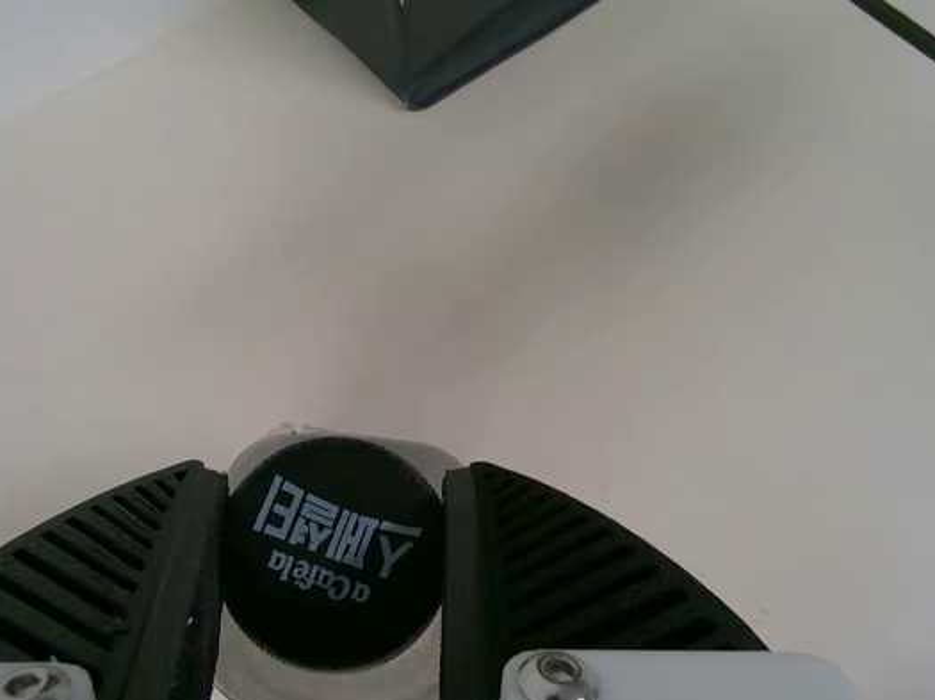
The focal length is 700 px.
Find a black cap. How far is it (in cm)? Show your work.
Location: (332, 535)
Edge pixels: (332, 437), (332, 668)
Span in the image = 668 − 437 = 231 px
Actual span ≈ 3.8 cm
Distance from the camera = focal length × actual span ÷ span in the image = 700 × 3.8 ÷ 231 = 11.5 cm
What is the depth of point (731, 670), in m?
0.069
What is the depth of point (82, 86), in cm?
39.1
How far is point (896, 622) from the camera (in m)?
0.303
